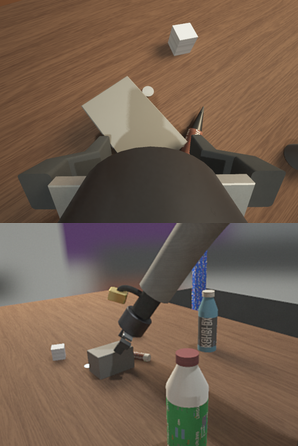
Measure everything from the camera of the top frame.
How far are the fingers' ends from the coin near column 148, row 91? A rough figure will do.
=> 4 in
